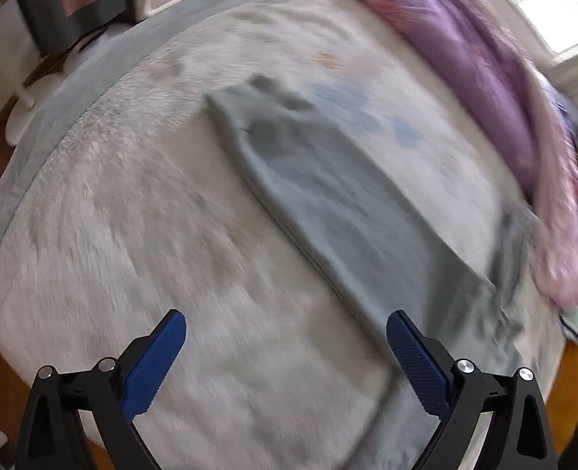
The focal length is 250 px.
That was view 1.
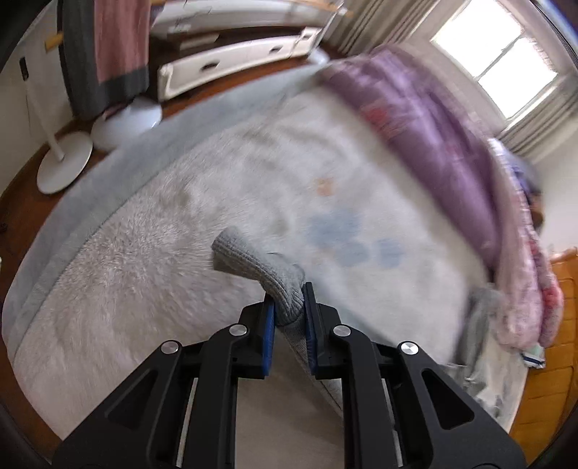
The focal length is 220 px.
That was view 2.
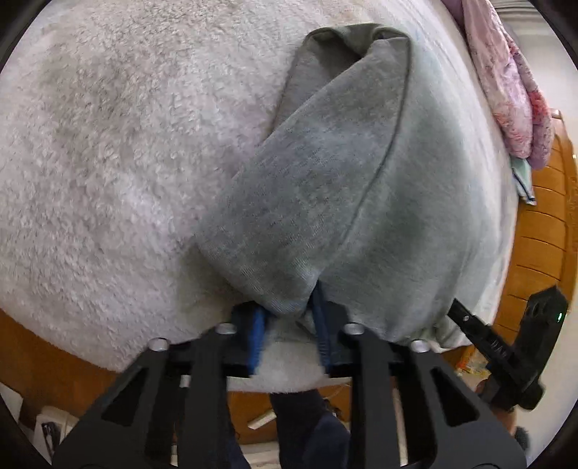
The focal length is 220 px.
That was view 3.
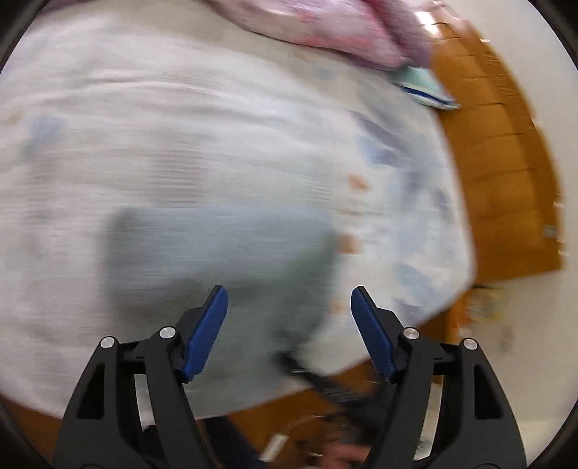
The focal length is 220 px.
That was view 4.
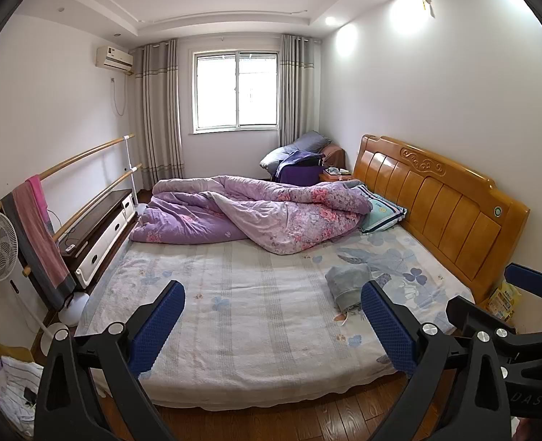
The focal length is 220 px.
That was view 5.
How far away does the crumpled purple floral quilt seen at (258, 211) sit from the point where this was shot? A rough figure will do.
54 inches
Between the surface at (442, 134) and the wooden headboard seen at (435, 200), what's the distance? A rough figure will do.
18 inches
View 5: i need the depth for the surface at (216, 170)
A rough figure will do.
135 inches
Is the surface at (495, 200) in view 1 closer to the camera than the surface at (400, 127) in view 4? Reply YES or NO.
YES
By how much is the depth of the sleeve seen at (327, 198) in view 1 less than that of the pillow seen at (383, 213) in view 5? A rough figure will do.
48 inches
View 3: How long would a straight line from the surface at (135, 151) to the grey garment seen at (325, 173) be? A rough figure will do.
3 inches
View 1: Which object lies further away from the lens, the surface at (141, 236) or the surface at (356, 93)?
the surface at (356, 93)
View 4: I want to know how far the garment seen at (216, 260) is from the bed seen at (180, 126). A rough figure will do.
7 inches
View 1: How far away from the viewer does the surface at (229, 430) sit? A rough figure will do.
8 inches
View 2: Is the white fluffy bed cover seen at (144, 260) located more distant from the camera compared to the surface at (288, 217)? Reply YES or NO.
NO
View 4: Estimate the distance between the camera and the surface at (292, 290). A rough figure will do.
11 inches
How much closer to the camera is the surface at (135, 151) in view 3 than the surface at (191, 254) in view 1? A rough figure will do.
6 inches
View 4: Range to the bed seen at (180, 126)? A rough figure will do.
9 inches
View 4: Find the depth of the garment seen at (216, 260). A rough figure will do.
9 inches
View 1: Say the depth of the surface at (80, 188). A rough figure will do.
7 inches
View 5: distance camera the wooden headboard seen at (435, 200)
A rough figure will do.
44 inches
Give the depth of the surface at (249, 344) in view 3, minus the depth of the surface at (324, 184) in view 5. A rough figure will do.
-57 inches
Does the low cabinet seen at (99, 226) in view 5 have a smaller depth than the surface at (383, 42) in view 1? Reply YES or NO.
NO
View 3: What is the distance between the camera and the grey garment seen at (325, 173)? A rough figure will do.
4 inches
